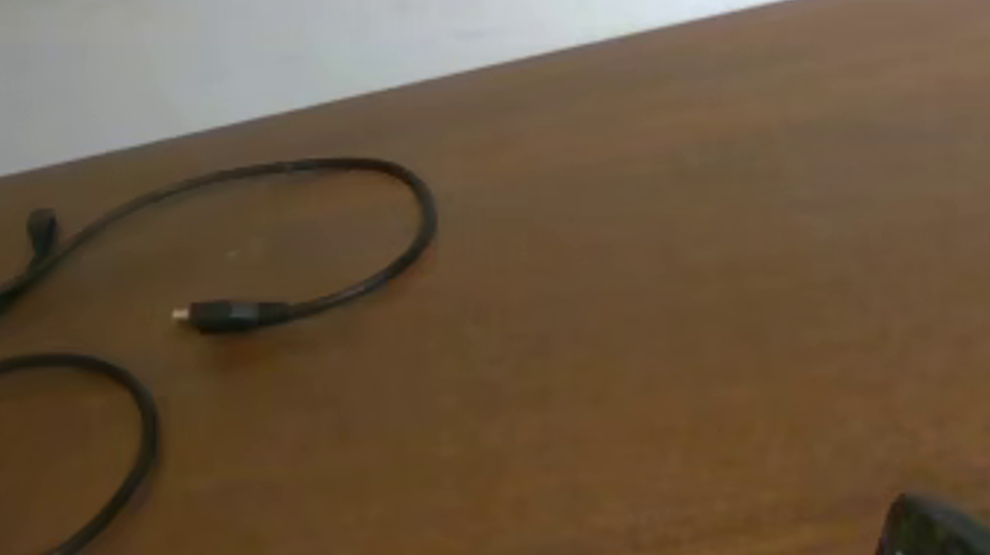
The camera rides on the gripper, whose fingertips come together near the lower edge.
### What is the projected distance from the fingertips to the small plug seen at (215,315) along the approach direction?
Roughly 11.5 inches

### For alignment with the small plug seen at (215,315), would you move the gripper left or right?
Left

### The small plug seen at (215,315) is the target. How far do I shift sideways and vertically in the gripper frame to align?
Left by 3.9 inches, down by 6.5 inches

